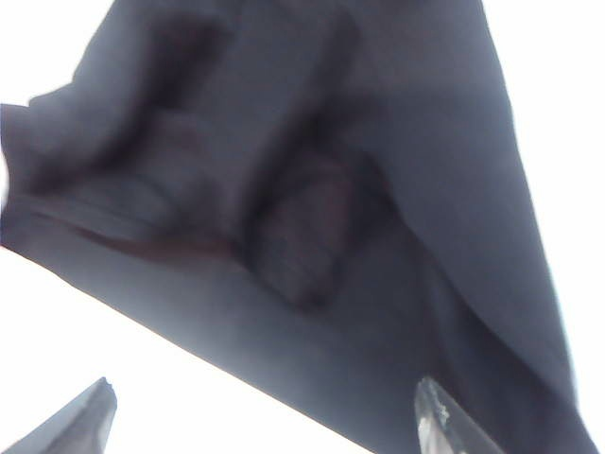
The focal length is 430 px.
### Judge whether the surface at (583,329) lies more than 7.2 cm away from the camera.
yes

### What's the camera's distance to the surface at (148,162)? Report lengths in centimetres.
28.6

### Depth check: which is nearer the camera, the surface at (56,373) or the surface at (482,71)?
surface at (482,71)

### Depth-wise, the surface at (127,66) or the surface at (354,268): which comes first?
surface at (354,268)

